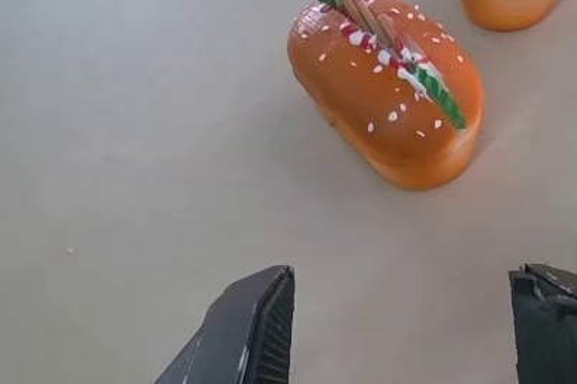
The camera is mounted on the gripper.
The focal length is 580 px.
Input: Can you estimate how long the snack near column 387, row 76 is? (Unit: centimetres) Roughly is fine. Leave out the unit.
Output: 8
